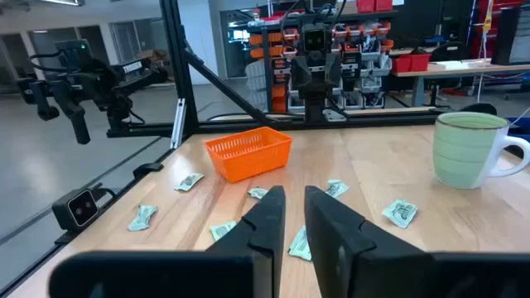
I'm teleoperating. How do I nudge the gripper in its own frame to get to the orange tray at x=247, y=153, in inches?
The gripper should go 1.8 inches left, 4.6 inches down and 13.8 inches forward.

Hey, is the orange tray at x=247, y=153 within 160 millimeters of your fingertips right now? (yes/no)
no

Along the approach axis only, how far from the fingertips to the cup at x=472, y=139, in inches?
Still 10.0 inches.

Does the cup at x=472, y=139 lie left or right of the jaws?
Right, judging by the image.

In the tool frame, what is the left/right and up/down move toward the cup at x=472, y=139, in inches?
To center the cup at x=472, y=139 on the tool axis, the gripper moves 10.8 inches right and 2.3 inches down.

